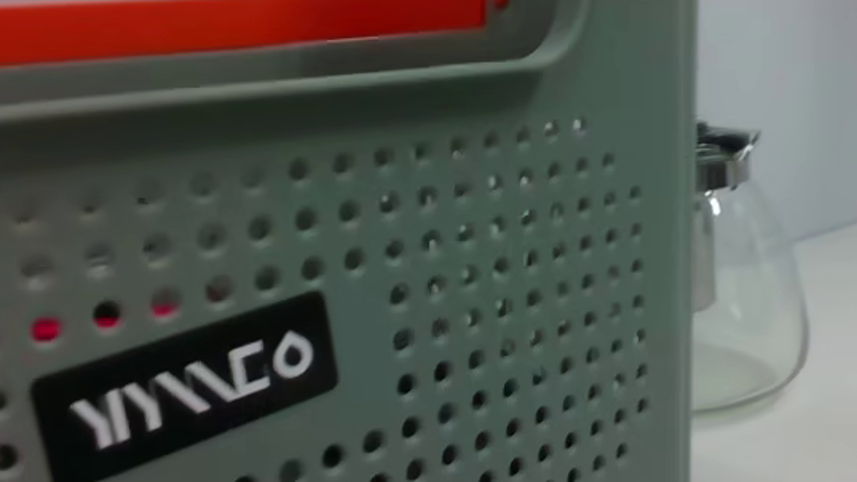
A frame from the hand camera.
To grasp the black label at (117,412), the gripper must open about 2.2cm.
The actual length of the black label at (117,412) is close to 5.8cm.
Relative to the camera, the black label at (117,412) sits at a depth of 17.9cm.
